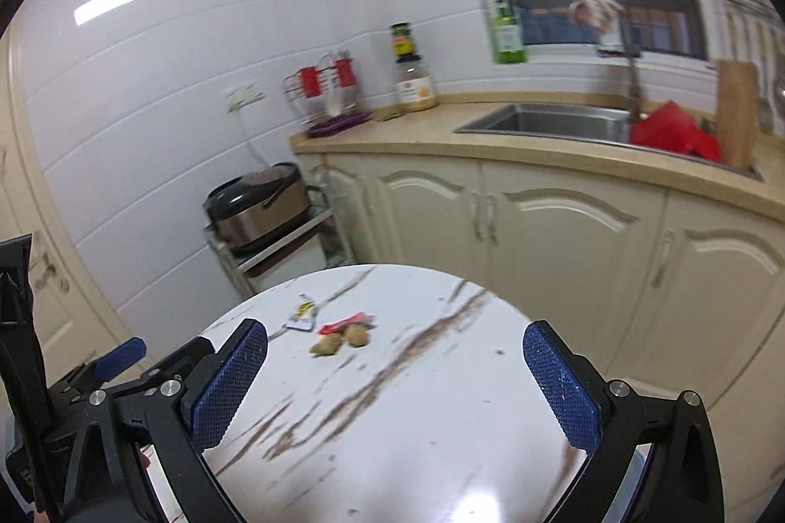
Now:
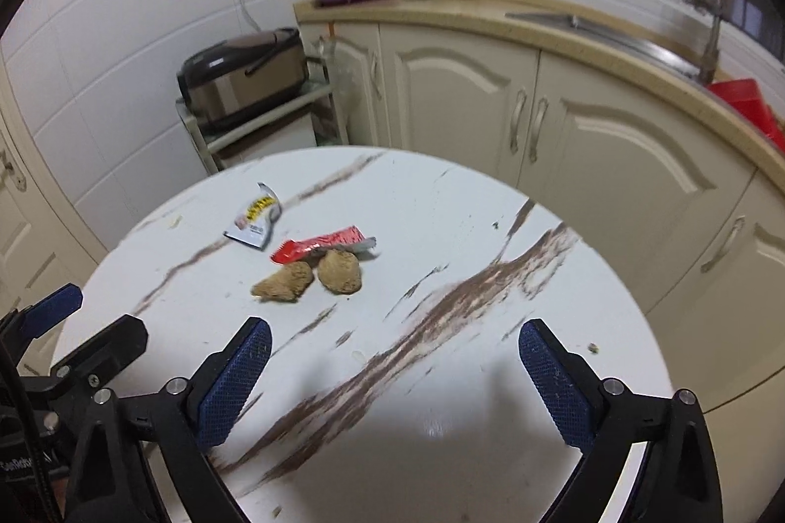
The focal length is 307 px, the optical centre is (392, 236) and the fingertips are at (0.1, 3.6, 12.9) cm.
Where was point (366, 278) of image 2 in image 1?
[372, 337]
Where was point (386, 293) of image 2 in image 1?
[382, 343]
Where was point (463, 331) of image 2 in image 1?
[424, 354]
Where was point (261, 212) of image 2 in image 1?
[307, 310]
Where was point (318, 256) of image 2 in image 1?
[344, 329]
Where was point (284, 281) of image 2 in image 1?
[327, 343]
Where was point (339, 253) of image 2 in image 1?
[355, 325]
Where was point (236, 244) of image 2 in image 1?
[293, 330]
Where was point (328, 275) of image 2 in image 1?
[350, 337]
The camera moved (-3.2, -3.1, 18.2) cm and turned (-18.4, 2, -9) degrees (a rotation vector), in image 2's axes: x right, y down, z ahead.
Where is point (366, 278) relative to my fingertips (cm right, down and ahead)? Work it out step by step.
Same point in image 1: (372, 337)
Lens distortion: too large to triangulate
Depth ≈ 20.7 cm
Right of the camera = (x − centre x) × depth / focal length = (366 − 392) × 20.7 / 307 = -1.8 cm
Down from the camera = (y − centre y) × depth / focal length = (278 − 236) × 20.7 / 307 = 2.8 cm
From the fingertips = (right, down, depth) − fingertips = (-1.8, 2.8, 20.7) − (0.1, 3.6, 12.9) = (-1.9, -0.8, 7.8) cm
Would the fingertips close on that exact spot? no
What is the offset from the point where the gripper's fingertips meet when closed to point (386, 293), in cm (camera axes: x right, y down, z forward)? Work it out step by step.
Same point in image 1: (382, 343)
Lens distortion: too large to triangulate
Depth ≈ 19.8 cm
Right of the camera = (x − centre x) × depth / focal length = (386 − 392) × 19.8 / 307 = -0.4 cm
Down from the camera = (y − centre y) × depth / focal length = (293 − 236) × 19.8 / 307 = 3.7 cm
From the fingertips = (right, down, depth) − fingertips = (-0.4, 3.7, 19.8) − (0.1, 3.6, 12.9) = (-0.5, 0.1, 6.9) cm
Would the fingertips close on that exact spot? no
